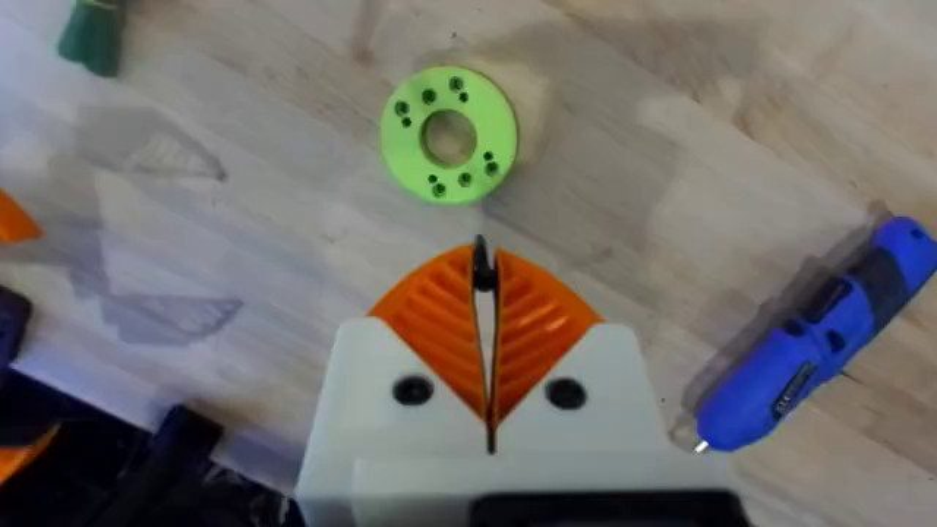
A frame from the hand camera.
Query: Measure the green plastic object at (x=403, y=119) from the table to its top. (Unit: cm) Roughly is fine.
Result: 2
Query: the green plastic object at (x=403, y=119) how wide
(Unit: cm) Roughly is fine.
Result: 9
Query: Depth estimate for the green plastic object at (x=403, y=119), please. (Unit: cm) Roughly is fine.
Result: 34
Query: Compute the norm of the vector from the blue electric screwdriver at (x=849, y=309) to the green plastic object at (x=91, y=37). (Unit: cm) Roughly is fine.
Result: 52
